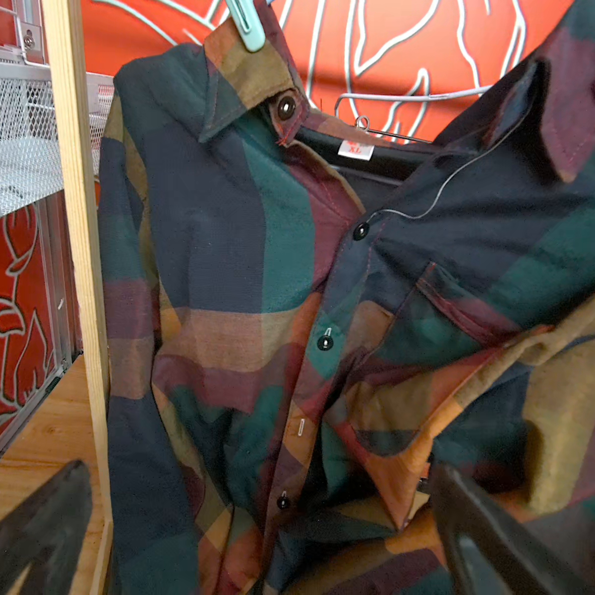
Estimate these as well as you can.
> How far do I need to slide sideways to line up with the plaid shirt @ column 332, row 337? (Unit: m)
The off-center distance of the plaid shirt @ column 332, row 337 from the gripper centerline is 0.050 m right.
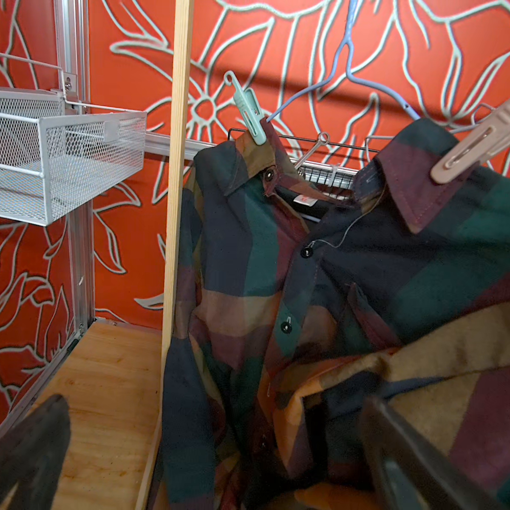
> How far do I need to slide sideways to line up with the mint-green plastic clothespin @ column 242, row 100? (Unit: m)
The off-center distance of the mint-green plastic clothespin @ column 242, row 100 from the gripper centerline is 0.027 m right.
